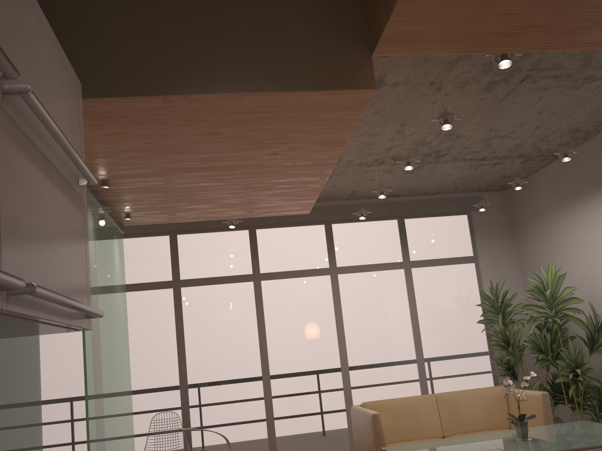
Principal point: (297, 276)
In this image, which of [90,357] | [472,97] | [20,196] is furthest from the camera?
[472,97]

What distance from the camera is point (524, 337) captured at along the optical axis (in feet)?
23.2

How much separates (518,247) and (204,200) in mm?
5038

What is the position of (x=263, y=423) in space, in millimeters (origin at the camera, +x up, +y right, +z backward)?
(-1830, -425, -6443)

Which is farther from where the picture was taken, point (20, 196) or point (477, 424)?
point (477, 424)

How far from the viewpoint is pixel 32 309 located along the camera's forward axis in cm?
101

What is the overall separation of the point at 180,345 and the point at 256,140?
4080 mm

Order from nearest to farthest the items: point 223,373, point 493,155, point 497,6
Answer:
1. point 497,6
2. point 493,155
3. point 223,373

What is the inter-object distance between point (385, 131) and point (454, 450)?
289 cm

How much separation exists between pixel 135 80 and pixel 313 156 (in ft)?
4.09

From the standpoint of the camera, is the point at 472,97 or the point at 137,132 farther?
the point at 472,97

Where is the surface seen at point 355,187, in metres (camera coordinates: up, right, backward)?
(1.12, 0.74, -6.52)

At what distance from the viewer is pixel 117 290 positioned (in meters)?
3.92

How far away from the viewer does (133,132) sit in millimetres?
2676

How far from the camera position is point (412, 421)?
5.41m

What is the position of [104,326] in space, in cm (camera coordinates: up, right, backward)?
(-33, -127, -343)

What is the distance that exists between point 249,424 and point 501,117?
4.45 m

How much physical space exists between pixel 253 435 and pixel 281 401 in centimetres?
53

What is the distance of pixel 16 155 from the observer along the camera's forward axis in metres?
1.00

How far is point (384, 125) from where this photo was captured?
4777mm

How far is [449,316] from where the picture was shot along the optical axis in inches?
275

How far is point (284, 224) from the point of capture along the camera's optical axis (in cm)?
689

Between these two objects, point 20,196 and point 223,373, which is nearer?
point 20,196
